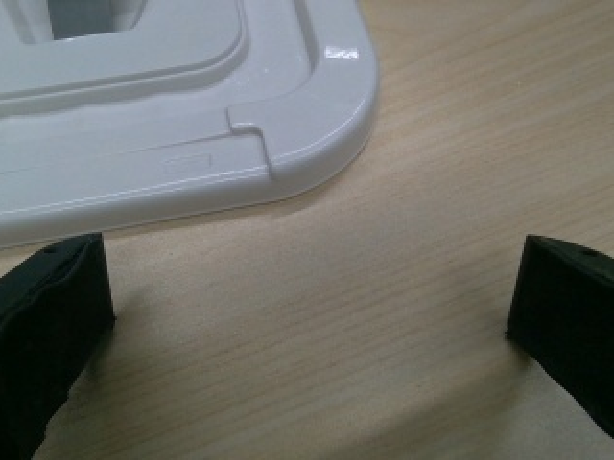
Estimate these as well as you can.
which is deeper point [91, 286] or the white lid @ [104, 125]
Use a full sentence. In terms of distance to the camera, between point [91, 286] and the white lid @ [104, 125] the larger belongs to the white lid @ [104, 125].
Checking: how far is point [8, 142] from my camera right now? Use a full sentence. Relative to the camera, point [8, 142] sits at a depth of 10.9 centimeters.
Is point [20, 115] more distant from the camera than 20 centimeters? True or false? False
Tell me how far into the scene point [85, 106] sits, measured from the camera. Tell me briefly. Measured from the camera, point [85, 106] is 11.4 centimeters away.
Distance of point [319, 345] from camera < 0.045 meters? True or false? False
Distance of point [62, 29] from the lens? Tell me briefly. The distance between the lens and point [62, 29] is 11.8 centimeters.
